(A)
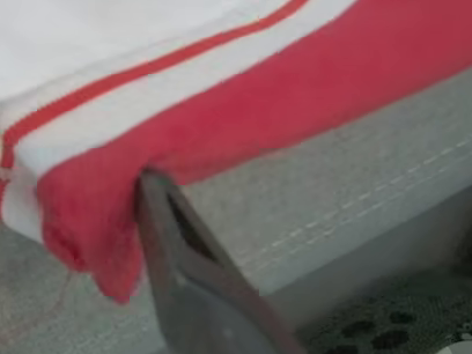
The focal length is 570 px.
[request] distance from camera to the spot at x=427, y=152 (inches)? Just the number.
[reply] 8.1
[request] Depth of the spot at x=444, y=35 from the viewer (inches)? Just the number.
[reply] 7.2
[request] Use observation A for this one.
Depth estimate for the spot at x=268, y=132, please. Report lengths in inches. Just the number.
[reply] 6.2
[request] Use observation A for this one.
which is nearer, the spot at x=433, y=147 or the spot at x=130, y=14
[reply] spot at x=130, y=14
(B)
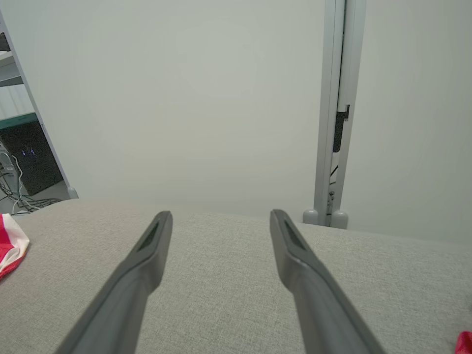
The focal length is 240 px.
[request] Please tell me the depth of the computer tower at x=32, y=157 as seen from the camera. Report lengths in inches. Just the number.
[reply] 61.9
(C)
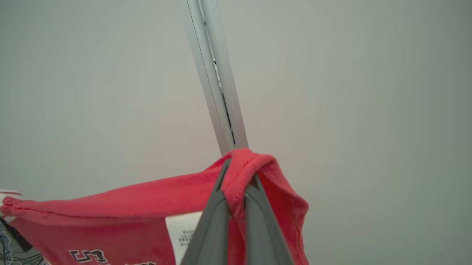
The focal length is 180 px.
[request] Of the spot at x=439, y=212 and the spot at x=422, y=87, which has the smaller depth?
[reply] spot at x=422, y=87
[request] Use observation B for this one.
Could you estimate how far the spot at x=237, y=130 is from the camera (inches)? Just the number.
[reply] 25.1
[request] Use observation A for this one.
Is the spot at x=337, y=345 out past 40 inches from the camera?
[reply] No.
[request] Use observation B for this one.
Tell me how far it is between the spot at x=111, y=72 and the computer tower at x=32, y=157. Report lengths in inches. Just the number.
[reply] 54.3
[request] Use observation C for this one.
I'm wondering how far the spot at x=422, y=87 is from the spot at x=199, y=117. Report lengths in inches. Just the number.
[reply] 17.4
